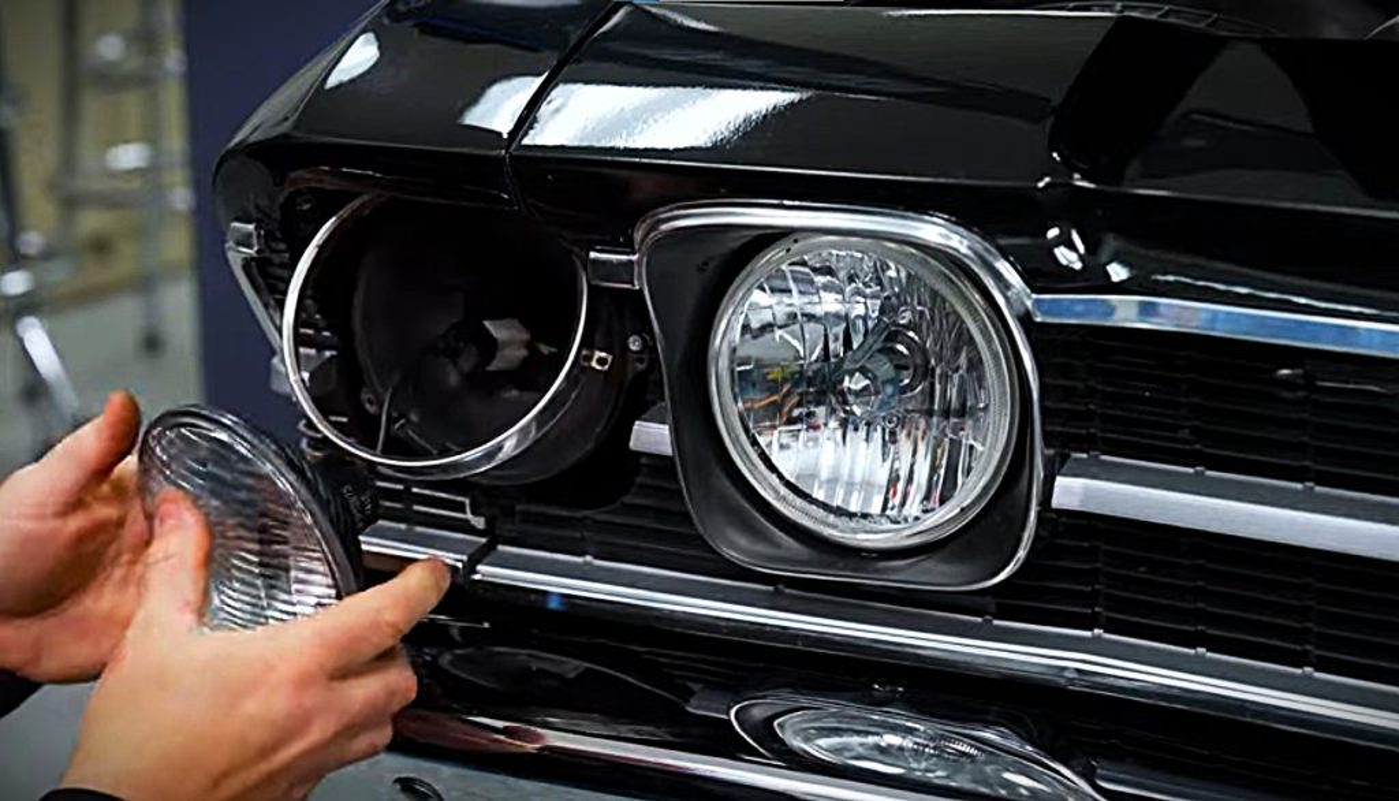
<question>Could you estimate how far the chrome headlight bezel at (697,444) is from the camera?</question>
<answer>109.1 cm</answer>
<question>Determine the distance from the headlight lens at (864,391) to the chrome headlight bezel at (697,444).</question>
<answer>7.6 cm</answer>
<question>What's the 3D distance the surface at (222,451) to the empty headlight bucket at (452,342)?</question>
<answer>13.7 cm</answer>
